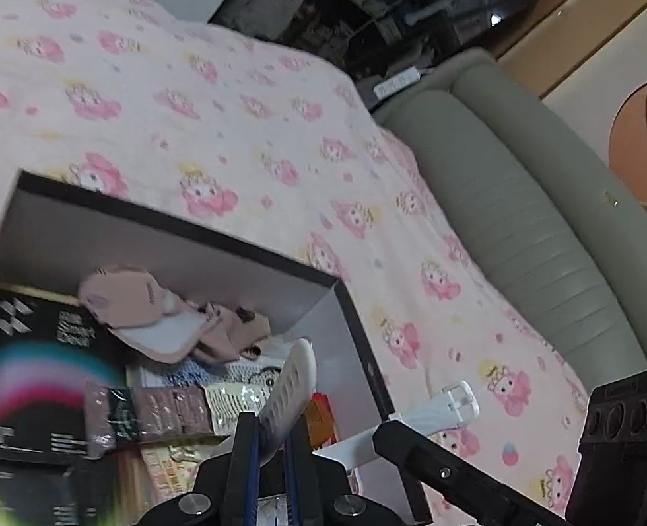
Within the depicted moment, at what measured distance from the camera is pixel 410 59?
1.972 meters

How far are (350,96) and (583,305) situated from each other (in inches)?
30.77

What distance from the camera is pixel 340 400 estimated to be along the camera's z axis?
351 mm

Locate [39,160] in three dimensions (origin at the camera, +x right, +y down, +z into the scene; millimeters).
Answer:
(-274, -114, 324)

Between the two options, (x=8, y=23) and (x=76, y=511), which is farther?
(x=8, y=23)

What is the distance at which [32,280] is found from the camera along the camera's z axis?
260mm

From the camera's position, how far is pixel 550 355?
0.659 meters

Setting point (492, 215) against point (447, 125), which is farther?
point (447, 125)

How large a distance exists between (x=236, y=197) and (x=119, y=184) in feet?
0.566

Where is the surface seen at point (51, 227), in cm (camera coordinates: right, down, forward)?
(-18.8, -3.1, 24.0)

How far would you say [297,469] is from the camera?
0.295 ft

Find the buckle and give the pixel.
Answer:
(452,404)

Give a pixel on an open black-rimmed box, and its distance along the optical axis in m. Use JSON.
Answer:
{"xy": [171, 232], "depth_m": 0.288}

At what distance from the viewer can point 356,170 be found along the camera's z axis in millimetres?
813

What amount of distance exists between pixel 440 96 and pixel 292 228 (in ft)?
3.390

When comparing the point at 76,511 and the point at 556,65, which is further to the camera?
the point at 556,65

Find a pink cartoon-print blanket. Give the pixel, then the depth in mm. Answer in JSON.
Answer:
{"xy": [72, 57], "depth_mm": 471}

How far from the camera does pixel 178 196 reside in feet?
1.506

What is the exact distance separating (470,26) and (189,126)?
1.995 metres

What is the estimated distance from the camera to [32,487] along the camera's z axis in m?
0.146

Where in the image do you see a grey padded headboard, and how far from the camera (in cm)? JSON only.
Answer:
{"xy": [535, 262], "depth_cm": 90.0}
